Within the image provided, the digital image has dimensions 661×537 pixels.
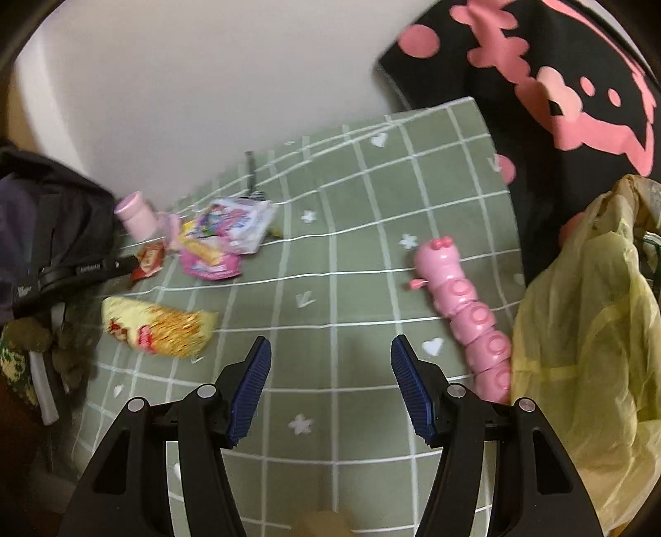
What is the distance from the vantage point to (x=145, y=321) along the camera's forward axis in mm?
178

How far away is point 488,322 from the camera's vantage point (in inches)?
5.85

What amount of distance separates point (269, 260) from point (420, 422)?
204mm

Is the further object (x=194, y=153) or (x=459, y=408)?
(x=194, y=153)

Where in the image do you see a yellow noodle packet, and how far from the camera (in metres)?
(165,331), 0.172 metres

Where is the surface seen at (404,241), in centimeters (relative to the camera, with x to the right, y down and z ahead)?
(6.6, -3.3, 22.1)

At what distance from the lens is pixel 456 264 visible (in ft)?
0.59

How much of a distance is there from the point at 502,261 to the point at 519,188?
3.30 inches

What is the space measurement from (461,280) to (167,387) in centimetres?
25.3

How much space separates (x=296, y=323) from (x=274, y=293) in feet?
0.12

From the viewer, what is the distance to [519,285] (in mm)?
177

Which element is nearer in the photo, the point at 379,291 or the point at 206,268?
the point at 379,291

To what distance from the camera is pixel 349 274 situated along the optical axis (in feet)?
0.72

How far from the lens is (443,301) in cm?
17.4

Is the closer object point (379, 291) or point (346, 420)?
point (346, 420)

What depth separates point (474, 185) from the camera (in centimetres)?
17.8

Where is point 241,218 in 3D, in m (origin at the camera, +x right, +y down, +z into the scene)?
(-0.087, -0.058, 0.231)

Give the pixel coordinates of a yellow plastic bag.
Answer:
(587, 331)

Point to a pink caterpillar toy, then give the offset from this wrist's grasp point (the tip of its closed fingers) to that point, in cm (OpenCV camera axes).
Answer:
[467,314], offset (9.3, -1.2, 2.8)

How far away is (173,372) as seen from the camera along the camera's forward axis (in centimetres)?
17.9
